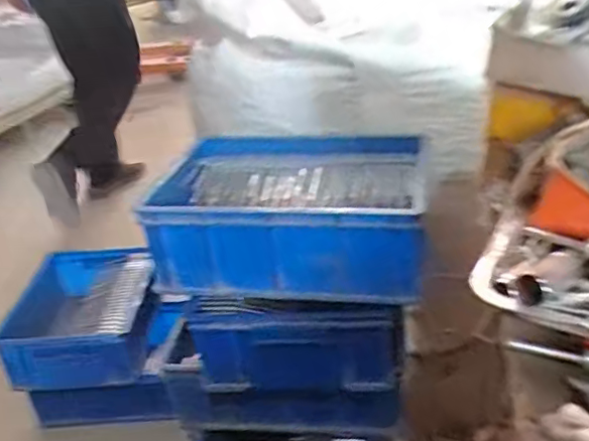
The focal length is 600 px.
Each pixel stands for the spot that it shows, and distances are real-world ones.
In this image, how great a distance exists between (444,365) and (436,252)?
12.00 inches

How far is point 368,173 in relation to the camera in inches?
38.02

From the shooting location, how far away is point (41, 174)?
2039mm

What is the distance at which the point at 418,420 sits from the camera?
111.8 cm

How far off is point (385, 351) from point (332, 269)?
6.63 inches

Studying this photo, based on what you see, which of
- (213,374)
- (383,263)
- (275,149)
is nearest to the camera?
(383,263)

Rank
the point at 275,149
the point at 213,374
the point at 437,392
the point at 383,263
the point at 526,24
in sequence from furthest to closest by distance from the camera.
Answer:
the point at 437,392, the point at 275,149, the point at 213,374, the point at 383,263, the point at 526,24

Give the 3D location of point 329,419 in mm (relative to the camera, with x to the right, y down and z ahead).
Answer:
(59, 339, 1023)

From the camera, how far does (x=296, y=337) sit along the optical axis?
83.4 centimetres

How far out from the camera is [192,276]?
875 millimetres

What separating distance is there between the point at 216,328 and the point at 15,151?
168.5 cm

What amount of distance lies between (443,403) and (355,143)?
0.51 m

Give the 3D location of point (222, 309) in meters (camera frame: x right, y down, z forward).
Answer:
(-0.106, 0.131, 0.882)

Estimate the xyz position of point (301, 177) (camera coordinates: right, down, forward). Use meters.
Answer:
(0.011, -0.072, 1.015)

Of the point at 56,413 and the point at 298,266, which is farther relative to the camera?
the point at 56,413

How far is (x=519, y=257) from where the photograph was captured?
0.54 metres

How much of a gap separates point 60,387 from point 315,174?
646 mm

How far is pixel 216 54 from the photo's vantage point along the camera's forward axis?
121.1 centimetres

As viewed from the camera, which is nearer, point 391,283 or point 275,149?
point 391,283

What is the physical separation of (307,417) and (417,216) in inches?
18.29

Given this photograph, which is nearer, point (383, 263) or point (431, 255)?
point (383, 263)

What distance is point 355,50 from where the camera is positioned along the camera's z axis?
1.10 m

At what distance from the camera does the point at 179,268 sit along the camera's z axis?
0.88m
